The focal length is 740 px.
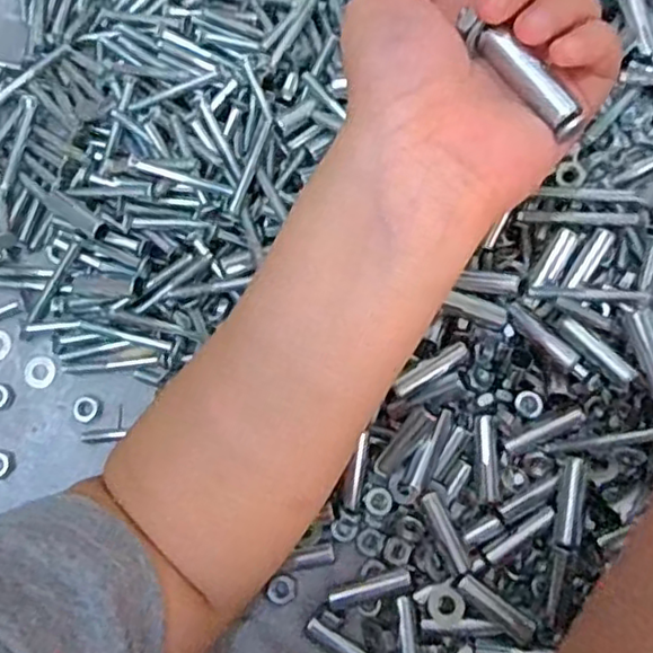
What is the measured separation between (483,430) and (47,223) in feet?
0.828

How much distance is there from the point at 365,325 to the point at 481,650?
19.5cm

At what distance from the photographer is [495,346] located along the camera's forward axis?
357mm

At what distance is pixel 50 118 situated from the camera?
40.6cm

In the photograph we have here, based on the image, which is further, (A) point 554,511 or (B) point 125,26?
(B) point 125,26

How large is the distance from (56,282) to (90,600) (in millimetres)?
183

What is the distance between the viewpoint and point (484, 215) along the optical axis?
0.218 meters

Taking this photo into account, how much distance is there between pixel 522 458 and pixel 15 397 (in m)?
0.256

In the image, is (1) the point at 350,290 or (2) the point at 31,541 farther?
(2) the point at 31,541

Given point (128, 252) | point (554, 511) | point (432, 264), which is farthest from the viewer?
point (128, 252)

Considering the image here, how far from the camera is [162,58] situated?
1.302 feet

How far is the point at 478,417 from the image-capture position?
0.351 meters

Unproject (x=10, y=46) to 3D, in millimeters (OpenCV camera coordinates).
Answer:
(-188, -166, 421)

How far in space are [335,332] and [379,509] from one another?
0.506ft

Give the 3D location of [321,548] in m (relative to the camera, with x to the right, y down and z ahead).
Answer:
(-0.002, 0.105, 0.355)

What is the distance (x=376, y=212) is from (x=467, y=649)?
22.8 cm

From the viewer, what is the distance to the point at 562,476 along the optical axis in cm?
34.8

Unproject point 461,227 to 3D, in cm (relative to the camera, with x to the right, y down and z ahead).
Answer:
(4.0, -2.9, 21.7)

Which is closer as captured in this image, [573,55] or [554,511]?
[573,55]

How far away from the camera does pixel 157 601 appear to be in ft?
0.886

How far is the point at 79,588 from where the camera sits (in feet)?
0.821

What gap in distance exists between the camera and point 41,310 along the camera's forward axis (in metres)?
0.381

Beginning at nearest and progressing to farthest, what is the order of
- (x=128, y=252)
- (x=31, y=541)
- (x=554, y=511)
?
(x=31, y=541) → (x=554, y=511) → (x=128, y=252)
